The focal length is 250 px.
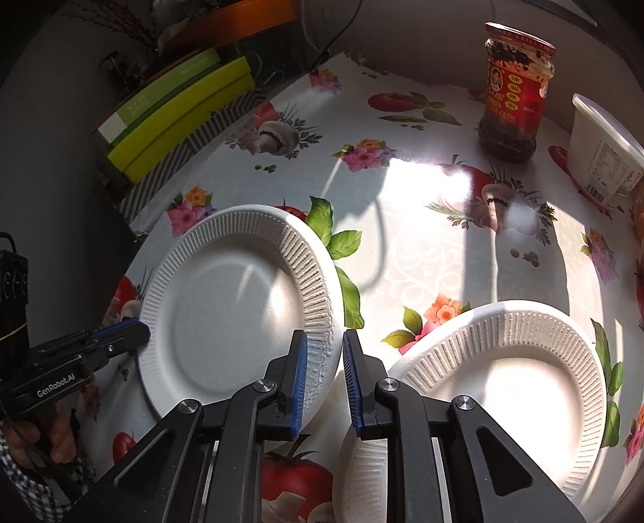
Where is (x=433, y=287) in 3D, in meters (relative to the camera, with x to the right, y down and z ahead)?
(0.068, 0.009, 0.140)

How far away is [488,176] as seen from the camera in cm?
16.9

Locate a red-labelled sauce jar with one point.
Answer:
(514, 93)

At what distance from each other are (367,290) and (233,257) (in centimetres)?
9.9

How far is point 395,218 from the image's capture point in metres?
0.170

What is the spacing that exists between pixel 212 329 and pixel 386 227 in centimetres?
14.3

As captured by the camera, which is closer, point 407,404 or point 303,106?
point 407,404

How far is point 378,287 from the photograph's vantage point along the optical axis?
5.89 inches

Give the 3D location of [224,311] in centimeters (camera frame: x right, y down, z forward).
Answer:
(-6.8, 2.7, 16.2)

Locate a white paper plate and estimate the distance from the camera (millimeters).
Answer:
[238, 305], 160 millimeters

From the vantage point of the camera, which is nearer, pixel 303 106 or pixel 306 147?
pixel 306 147

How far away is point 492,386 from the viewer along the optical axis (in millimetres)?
100

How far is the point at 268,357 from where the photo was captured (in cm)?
14.0

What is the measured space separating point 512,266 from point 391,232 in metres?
0.090

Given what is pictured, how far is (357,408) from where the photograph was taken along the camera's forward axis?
72mm

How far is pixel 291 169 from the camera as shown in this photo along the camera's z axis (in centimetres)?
22.8

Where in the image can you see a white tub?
[604, 160]

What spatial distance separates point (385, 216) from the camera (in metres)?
0.173

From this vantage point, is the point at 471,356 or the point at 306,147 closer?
the point at 471,356

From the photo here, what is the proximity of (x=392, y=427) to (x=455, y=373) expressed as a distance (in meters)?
0.058

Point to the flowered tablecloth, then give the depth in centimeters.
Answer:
(423, 250), 15.4 centimeters
